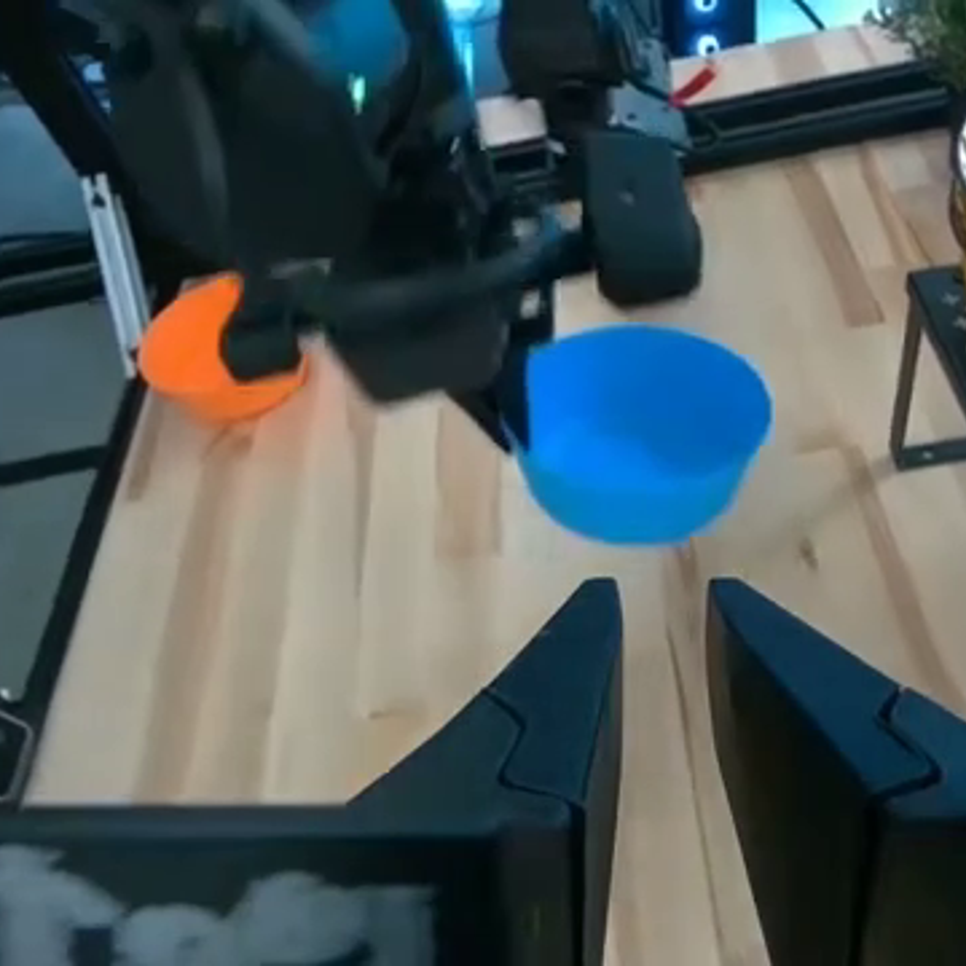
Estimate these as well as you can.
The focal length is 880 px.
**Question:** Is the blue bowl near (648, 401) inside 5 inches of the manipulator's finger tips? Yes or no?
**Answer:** no

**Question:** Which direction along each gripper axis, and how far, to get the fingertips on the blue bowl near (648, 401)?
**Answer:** right by 0.5 inches, down by 2.3 inches, forward by 12.4 inches

